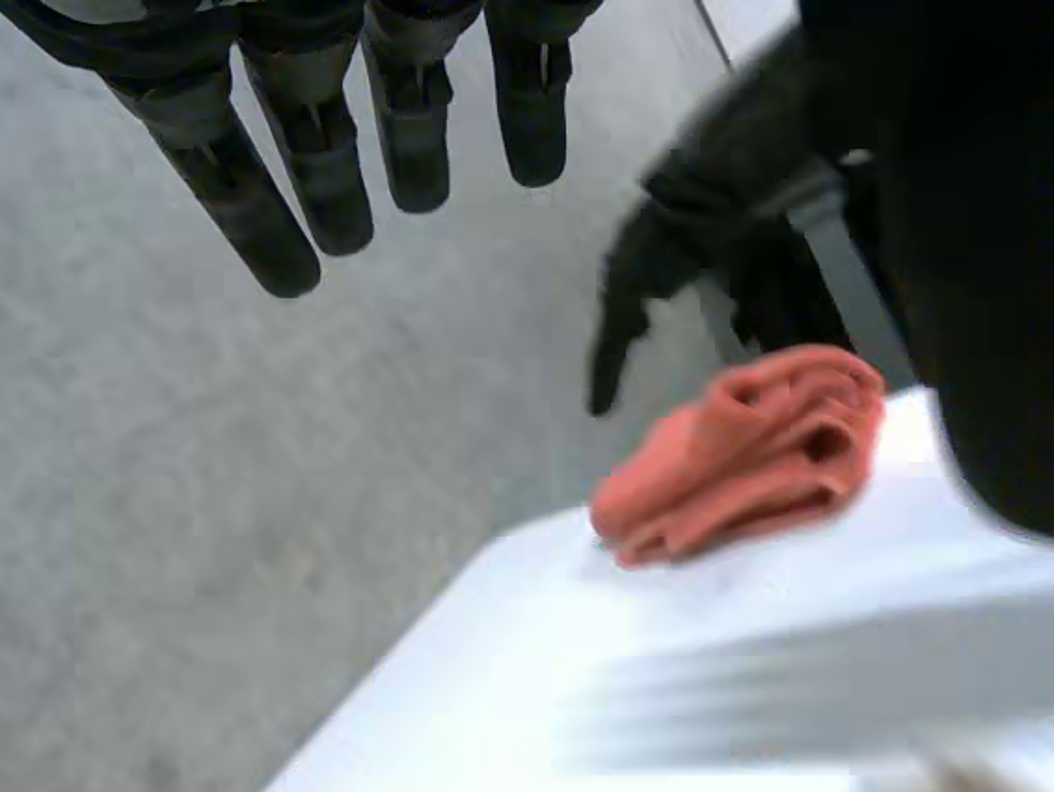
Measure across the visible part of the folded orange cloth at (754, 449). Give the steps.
Actual size: about 24.2 cm
Edge pixels: (595, 494), (884, 413)
Size in pixels = sqrt((884 - 595)^2 + (494 - 413)^2) = 300 px
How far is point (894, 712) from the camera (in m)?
0.325
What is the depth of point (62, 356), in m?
0.582
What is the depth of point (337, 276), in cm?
83.1
